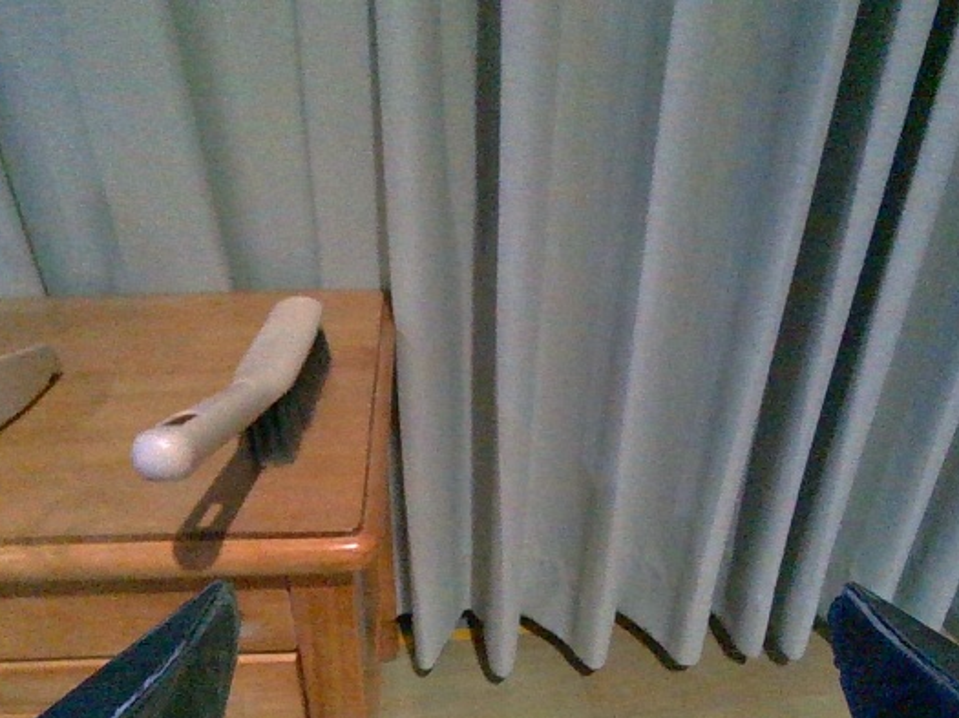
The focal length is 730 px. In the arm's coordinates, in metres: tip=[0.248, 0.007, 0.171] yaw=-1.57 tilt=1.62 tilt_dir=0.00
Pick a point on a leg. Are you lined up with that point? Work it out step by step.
Leg: at (333, 715)
Spot straight below the gripper: below the picture
Error right in the picture ≈ -0.110 m
Error up in the picture ≈ 0.281 m
Picture right, in the arm's axes = (cos(yaw), sin(yaw)) = (cos(-1.57), sin(-1.57)) = (0.001, -1.000)
Picture up, in the arm's axes = (-sin(yaw), cos(yaw)) = (1.000, 0.001)
Move = error right × picture right + error up × picture up = -0.110 × (0.001, -1.000) + 0.281 × (1.000, 0.001) = (0.281, 0.110) m
Target = tip + move = (0.248, 0.007) + (0.281, 0.110) = (0.529, 0.117) m
Length of the move = √(0.281² + 0.110²) = 0.302 m
Lined up (within 0.02 m)? 0.302 ≥ 0.02, so no
